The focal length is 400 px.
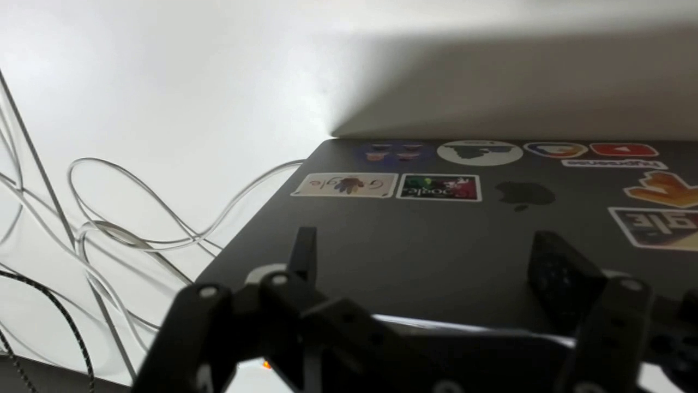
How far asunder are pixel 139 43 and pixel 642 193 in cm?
39.8

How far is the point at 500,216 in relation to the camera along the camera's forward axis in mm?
204

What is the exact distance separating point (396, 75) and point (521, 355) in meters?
0.266

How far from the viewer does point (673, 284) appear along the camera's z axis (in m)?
0.149

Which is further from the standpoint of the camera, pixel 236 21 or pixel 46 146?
pixel 46 146

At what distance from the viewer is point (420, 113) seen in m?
0.331

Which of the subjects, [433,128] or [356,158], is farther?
[433,128]

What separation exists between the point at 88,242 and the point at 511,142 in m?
0.517

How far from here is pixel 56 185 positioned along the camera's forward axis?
0.478m

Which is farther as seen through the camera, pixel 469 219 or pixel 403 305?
pixel 469 219

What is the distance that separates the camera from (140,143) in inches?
16.35

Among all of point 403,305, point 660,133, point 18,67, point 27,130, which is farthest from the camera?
point 27,130

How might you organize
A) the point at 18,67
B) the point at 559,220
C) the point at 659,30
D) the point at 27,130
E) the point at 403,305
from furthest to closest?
1. the point at 27,130
2. the point at 18,67
3. the point at 659,30
4. the point at 559,220
5. the point at 403,305

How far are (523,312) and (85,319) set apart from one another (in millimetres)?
695

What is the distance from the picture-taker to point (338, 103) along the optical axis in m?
0.343

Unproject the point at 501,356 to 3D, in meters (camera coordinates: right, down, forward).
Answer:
(0.033, 0.035, 0.089)

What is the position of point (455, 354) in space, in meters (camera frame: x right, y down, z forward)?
(0.023, 0.035, 0.089)

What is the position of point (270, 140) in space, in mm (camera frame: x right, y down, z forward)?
(-76, -55, 377)

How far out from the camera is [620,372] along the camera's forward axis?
2.92 inches

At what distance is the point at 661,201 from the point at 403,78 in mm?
190

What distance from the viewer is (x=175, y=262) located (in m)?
0.498

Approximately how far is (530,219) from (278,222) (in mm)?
129

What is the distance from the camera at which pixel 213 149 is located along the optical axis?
39.7cm
